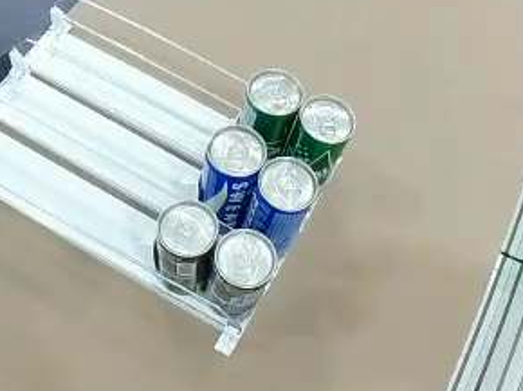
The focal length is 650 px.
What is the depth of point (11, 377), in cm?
59.5
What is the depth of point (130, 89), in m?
0.706
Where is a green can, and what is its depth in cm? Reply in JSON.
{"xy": [321, 132], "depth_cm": 57.0}
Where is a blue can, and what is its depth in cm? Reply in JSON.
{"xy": [233, 159], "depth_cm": 54.6}
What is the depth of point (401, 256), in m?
0.702
